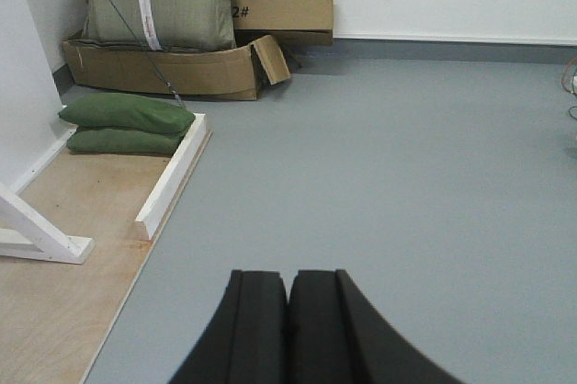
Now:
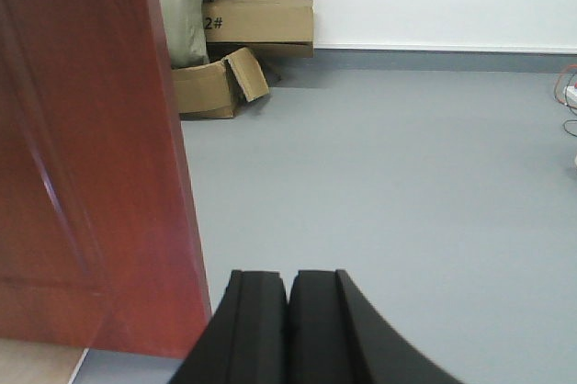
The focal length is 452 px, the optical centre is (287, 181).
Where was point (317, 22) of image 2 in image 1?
[336, 13]
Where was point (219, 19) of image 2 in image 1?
[245, 8]
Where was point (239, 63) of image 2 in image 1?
[263, 49]
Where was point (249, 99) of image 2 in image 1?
[272, 82]
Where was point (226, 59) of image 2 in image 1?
[252, 44]
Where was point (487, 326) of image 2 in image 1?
[486, 278]
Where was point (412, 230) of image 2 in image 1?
[422, 198]
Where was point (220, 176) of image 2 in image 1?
[245, 150]
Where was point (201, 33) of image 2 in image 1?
[230, 20]
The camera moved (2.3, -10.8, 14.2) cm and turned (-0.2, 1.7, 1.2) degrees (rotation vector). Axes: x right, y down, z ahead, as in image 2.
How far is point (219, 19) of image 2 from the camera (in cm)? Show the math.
Match in image 1: (245, 8)
Lens distortion: small
With the camera's turn undone = (245, 8) rotated by (0.2, -1.7, -1.2) degrees = (228, 7)
Shift in y = 7 - 19 = -12 px
Pixels from centre = 7 - 181 = -174 px
Depth = (focal length * move down - pixels from centre * move ahead) / shift = (452 * (-10.8) - (-174) * 14.2) / (-12) = (-4881.6 - (-2470.8)) / (-12) = -2410.8 / (-12) = 200.9 cm
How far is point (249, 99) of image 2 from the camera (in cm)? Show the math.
Match in image 1: (272, 82)
Lens distortion: small
With the camera's turn undone = (272, 82) rotated by (0.2, -1.7, -1.2) degrees = (256, 81)
Shift in y = 81 - 99 = -18 px
Pixels from centre = 81 - 181 = -100 px
Depth = (focal length * move down - pixels from centre * move ahead) / shift = (452 * (-10.8) - (-100) * 14.2) / (-18) = (-4881.6 - (-1420)) / (-18) = -3461.6 / (-18) = 192.3 cm
